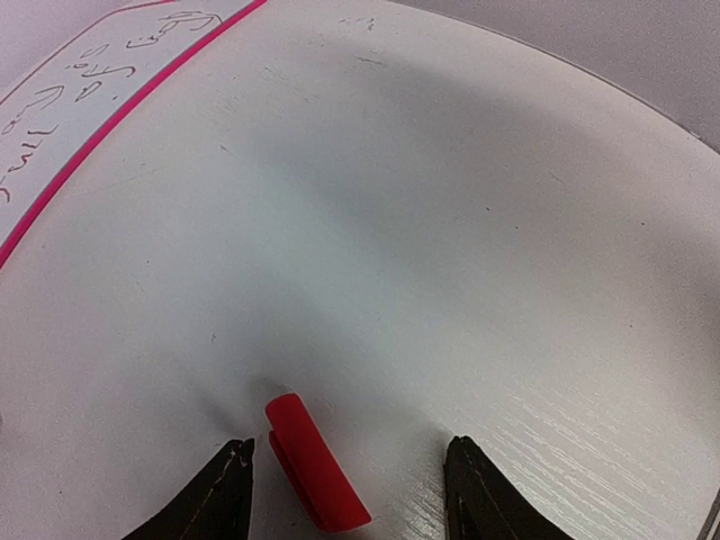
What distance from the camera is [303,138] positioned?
171mm

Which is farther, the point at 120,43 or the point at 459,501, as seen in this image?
the point at 120,43

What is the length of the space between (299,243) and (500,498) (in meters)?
0.11

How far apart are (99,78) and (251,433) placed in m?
0.31

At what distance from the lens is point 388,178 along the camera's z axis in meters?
0.15

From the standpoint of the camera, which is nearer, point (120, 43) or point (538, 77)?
point (538, 77)

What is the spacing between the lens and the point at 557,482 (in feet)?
0.29

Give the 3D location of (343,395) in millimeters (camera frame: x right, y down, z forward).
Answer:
(-1, 39, 110)

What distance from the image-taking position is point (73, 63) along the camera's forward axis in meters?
0.29

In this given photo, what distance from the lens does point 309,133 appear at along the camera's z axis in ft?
0.57

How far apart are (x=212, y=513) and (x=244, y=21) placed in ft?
1.06

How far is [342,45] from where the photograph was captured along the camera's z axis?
0.720 ft

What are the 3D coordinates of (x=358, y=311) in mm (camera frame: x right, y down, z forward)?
(3, 15, 124)

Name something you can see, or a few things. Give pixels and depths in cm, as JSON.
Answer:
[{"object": "red cap", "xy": [312, 462], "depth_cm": 9.3}]

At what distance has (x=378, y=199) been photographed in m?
0.15

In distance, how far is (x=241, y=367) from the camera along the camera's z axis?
11.7cm

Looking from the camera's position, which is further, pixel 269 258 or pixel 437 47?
pixel 437 47

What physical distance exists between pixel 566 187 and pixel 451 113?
0.07 meters
